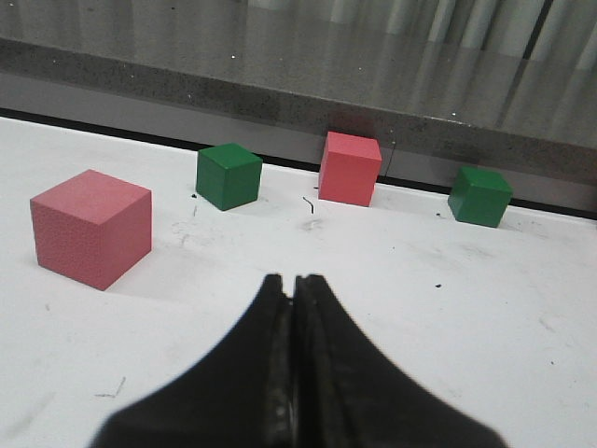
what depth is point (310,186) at 54.4 centimeters
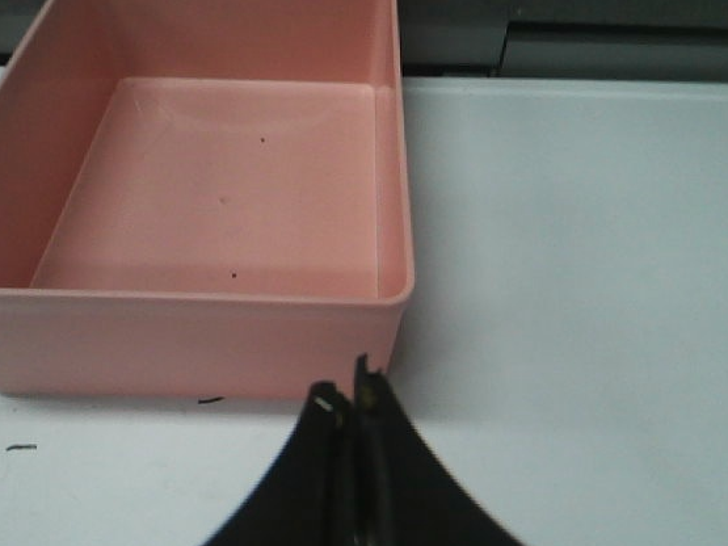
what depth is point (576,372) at 38.5 centimeters
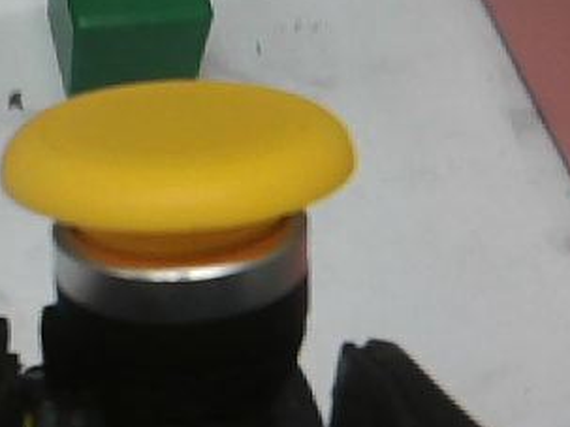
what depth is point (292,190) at 10.3 centimeters
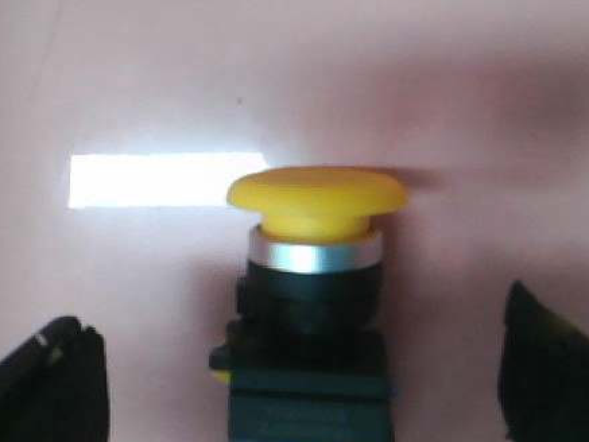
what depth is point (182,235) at 17.1 centimeters
